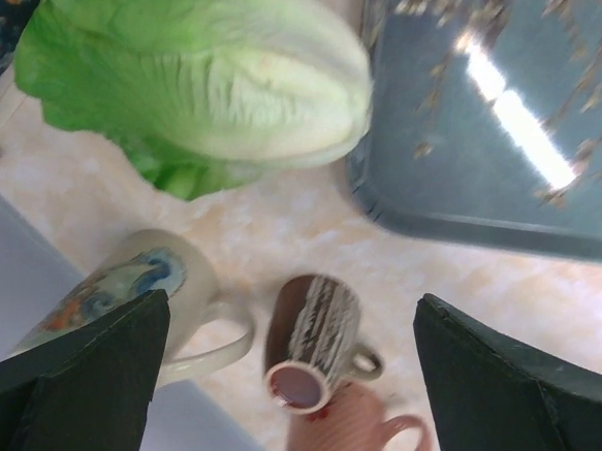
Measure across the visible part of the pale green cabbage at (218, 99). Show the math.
Physical size ≈ 17.1 cm
Edges: (40, 99), (370, 99)
Apparent size = 370 − 40 = 330 px
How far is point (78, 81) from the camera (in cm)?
22.1
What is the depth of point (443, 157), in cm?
27.5
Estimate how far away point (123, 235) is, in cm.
36.2
